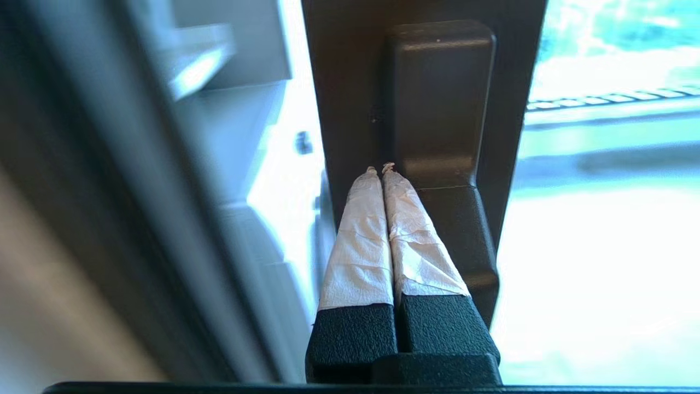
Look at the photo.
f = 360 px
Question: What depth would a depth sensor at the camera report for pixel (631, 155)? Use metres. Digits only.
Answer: 1.84

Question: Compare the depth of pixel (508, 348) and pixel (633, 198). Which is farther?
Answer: pixel (633, 198)

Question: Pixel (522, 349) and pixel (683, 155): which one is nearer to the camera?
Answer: pixel (522, 349)

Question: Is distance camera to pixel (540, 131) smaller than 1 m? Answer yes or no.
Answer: no

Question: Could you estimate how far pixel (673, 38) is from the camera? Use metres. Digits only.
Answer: 1.81

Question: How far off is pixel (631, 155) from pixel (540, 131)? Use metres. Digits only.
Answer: 0.46

